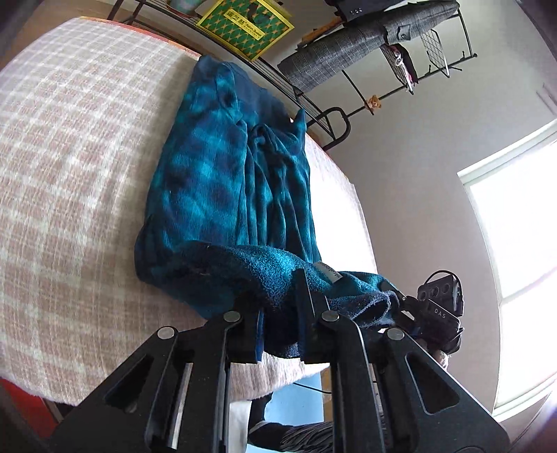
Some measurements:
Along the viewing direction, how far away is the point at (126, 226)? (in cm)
18.8 cm

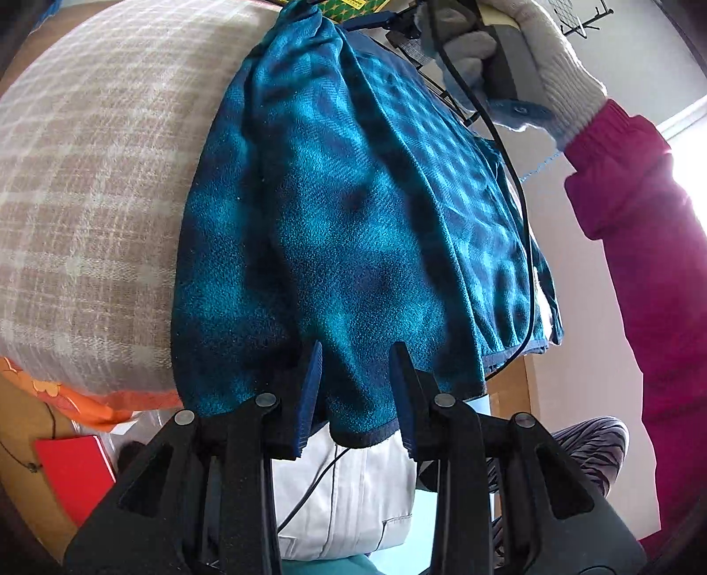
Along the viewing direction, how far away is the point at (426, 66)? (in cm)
122.2 cm

